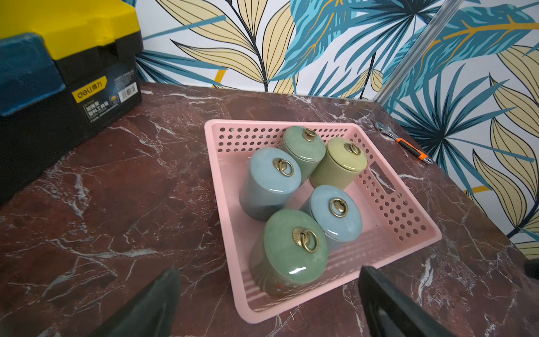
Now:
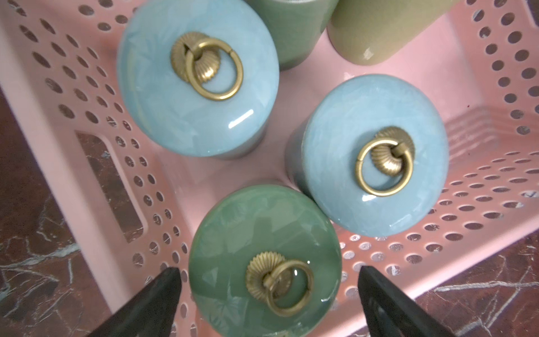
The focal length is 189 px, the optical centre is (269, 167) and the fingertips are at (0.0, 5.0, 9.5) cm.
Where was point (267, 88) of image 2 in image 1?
[298, 179]
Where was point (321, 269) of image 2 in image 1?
[321, 240]
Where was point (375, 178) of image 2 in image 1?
[336, 211]
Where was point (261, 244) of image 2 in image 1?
[297, 224]
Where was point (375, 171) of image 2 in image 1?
[335, 209]
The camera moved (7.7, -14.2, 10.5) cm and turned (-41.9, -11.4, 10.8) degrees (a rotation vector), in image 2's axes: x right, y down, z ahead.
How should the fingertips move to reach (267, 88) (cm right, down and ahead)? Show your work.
Same point in image 1: (298, 179)
Lens distortion: small, but non-square pixels can throw off triangulation
Estimated depth ≈ 9.3 cm
Right of the camera ≈ -0.1 cm
Down from the camera ≈ -3.6 cm
Offset = (right, down, depth) − fingertips = (-0.1, -3.6, 9.3) − (0.0, 5.0, 9.5) = (-0.1, -8.6, -0.2) cm
Is that point where the fingertips would close? no
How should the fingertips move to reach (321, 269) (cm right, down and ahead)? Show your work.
Same point in image 1: (321, 240)
Lens distortion: small
Corrected for the turn = (321, 240) rotated by (41.9, 11.4, -10.8) degrees = (367, 79)
Disparity in y = 79 − 269 = -190 px
Pixels from centre = 79 − 167 = -88 px
Depth = (focal length × move down − pixels from centre × move ahead) ÷ disparity = (189 × (-14.2) − (-88) × 10.5) ÷ (-190) = (-2683.8 − (-924)) ÷ (-190) = -1759.8 ÷ (-190) = 9.3 cm
Right of the camera ≈ 2.6 cm
Down from the camera ≈ 4.7 cm
Offset = (right, down, depth) − fingertips = (2.6, 4.7, 9.3) − (0.0, 5.0, 9.5) = (2.6, -0.3, -0.2) cm
Is that point where the fingertips would close? maybe
